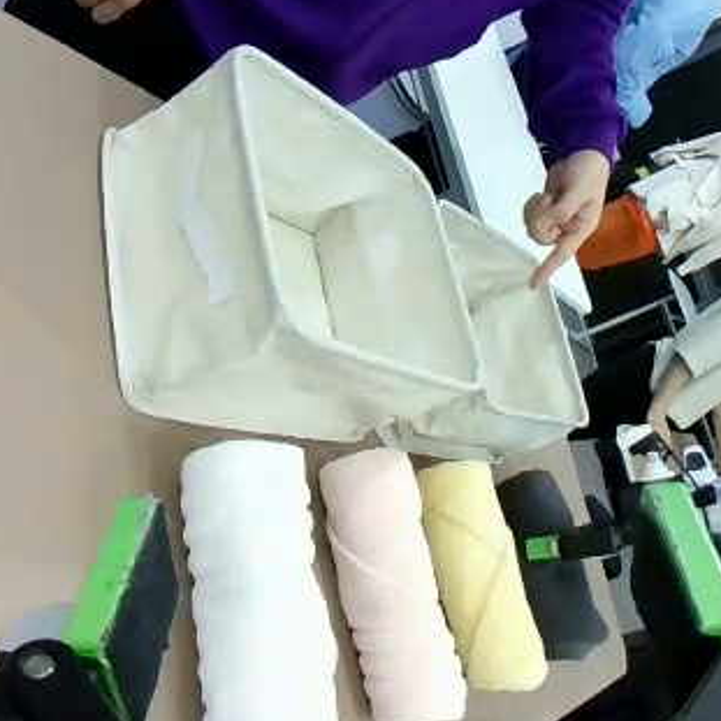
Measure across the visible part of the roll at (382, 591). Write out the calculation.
Actual span ≈ 7.4 cm
Edges: (340, 602), (435, 579)
Span in the image = √((435 - 340)² + (602 - 579)²) = 98 px
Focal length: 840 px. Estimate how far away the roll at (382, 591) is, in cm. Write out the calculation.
Distance = focal length · actual span / span in the image = 840 · 7.4 / 98 = 63.4 cm
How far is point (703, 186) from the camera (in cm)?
301.0
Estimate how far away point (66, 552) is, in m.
0.421
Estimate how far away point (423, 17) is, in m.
0.729
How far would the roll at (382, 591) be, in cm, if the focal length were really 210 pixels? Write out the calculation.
Distance = focal length · actual span / span in the image = 210 · 7.4 / 98 = 15.9 cm
